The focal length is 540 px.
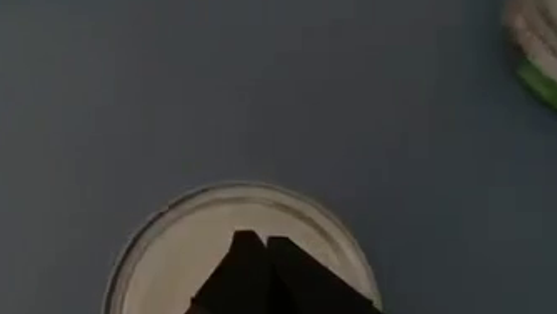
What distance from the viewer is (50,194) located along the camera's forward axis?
8.85 inches

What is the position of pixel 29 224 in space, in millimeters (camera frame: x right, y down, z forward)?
(-107, 29, 222)

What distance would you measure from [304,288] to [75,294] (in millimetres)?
155

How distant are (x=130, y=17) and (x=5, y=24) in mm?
72

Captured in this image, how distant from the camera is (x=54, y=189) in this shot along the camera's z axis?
22.5 cm

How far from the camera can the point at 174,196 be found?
213mm

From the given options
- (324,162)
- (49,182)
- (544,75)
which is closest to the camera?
(544,75)

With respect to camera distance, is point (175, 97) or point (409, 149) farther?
point (175, 97)

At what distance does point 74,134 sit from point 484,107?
0.17 m

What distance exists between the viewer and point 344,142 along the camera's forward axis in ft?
0.68

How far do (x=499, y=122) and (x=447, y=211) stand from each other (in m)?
0.04

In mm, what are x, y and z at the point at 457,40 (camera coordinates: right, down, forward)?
(67, -44, 213)

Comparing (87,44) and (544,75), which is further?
(87,44)

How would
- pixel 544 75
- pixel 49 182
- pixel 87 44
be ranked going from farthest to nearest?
pixel 87 44 > pixel 49 182 > pixel 544 75

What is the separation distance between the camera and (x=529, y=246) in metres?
0.18

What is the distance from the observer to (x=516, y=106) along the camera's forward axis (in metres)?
0.20

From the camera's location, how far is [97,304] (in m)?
0.20

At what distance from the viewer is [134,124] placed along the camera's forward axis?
229 mm

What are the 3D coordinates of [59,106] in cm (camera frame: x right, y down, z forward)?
(-10.1, -2.3, 24.0)

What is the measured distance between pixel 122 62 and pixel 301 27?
0.269 ft

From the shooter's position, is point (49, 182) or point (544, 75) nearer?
point (544, 75)

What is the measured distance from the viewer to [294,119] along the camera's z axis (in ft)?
0.71
